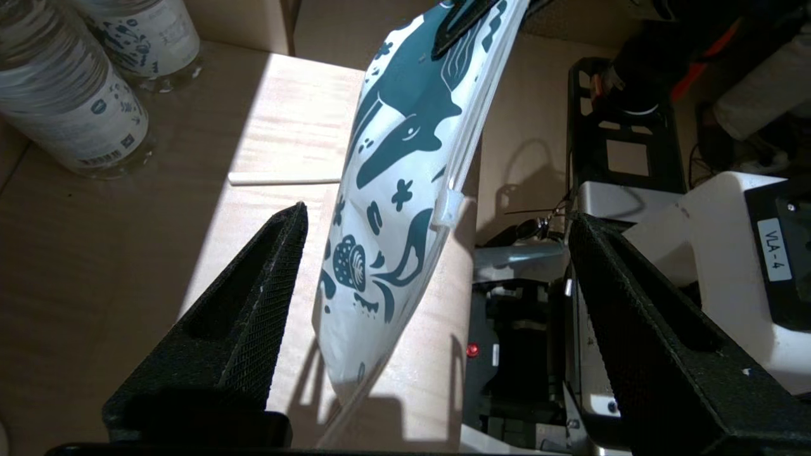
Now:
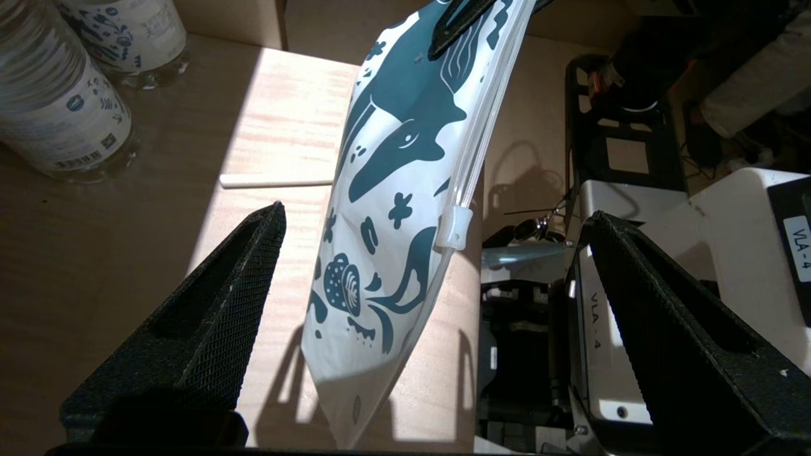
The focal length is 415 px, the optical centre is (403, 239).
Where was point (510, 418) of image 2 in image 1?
[511, 415]
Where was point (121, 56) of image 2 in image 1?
[140, 63]
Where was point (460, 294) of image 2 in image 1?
[451, 288]
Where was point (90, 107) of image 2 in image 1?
[112, 110]
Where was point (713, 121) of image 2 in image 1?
[726, 123]
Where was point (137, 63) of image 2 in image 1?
[154, 68]
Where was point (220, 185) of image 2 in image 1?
[229, 182]
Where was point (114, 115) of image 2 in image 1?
[133, 117]
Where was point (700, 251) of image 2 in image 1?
[684, 251]
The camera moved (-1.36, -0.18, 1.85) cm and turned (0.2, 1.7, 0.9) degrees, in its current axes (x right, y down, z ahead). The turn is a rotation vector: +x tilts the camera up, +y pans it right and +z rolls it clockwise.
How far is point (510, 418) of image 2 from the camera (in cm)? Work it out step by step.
Same point in image 1: (511, 415)
Lens distortion: small
With the camera's turn undone = (511, 415) rotated by (-0.2, -1.7, -0.9) degrees = (501, 414)
Shift in x = 501 - 510 = -9 px, too small to triangulate
Depth ~ 78.8 cm
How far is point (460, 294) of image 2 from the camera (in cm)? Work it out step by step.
Same point in image 1: (451, 288)
Lens distortion: small
With the camera's turn undone = (451, 288) rotated by (-0.2, -1.7, -0.9) degrees = (439, 289)
Shift in x = 439 - 460 = -21 px
Pixels from centre = 439 - 403 = 36 px
Depth = (focal length * move right - pixels from centre * move ahead) / shift = (415 * (-1.36) - 36 * 1.85) / (-21) = (-564.4 - 66.6) / (-21) = -631 / (-21) = 30.0 cm
